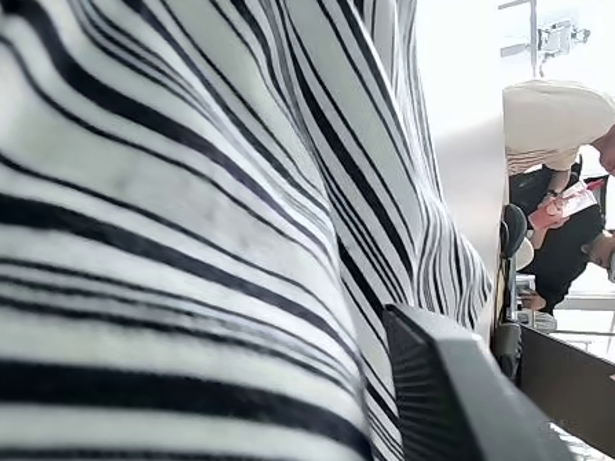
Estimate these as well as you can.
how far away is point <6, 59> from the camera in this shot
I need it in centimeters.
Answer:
7.2
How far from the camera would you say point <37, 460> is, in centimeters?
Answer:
5.3
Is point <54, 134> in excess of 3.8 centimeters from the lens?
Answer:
yep
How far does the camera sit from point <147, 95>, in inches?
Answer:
3.2
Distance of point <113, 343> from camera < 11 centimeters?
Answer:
yep
